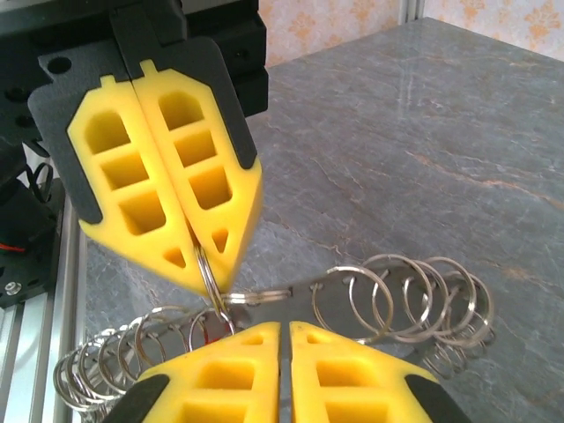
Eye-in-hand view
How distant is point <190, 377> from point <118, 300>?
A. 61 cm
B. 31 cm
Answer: B
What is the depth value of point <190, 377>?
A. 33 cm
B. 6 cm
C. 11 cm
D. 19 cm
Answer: B
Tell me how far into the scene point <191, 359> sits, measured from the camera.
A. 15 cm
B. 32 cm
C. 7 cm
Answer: C
